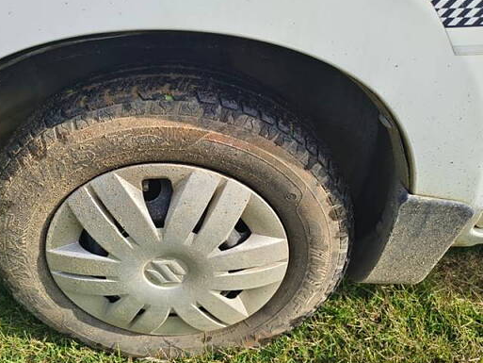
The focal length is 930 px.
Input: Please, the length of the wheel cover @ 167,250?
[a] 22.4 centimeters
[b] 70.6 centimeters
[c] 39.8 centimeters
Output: c
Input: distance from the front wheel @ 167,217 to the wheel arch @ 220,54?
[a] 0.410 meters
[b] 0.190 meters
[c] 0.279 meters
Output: c
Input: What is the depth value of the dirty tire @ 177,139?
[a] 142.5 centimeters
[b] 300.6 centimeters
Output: a
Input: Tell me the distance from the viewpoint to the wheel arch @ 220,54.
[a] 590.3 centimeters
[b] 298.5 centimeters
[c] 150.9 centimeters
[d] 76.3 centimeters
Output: c
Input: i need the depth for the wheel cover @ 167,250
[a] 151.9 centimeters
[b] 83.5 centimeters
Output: a
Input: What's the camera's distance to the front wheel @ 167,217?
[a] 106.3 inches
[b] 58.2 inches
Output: b
